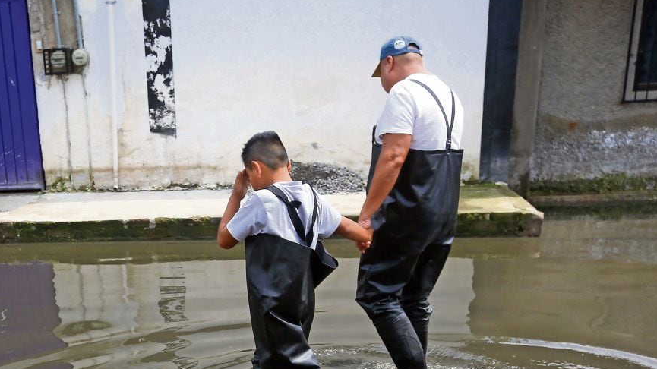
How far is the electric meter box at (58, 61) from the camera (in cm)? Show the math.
Edge pixels: (43, 62), (73, 62)
Physical size ≈ 30.8 cm
Size in pixels = 73 - 43 = 30 px
Focal length ≈ 750 px
Distance = focal length · physical size / size in pixels = 750 · 30.8 / 30 = 770.0 cm
